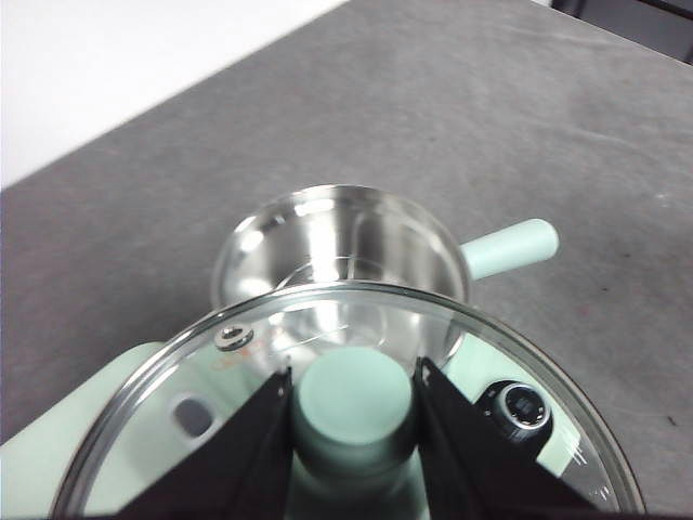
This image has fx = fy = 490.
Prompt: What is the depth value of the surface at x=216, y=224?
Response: approx. 19.8 inches

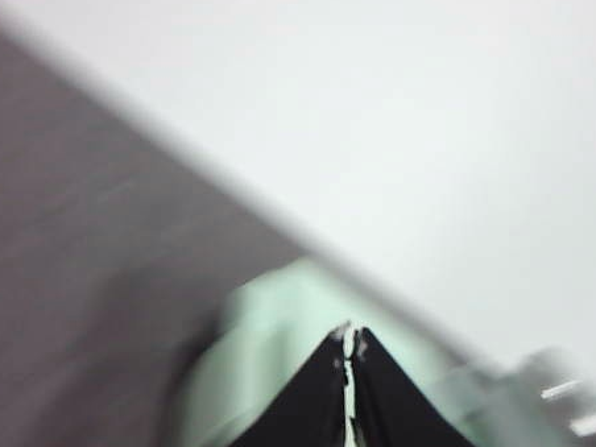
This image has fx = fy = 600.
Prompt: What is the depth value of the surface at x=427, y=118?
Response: approx. 29.2 inches

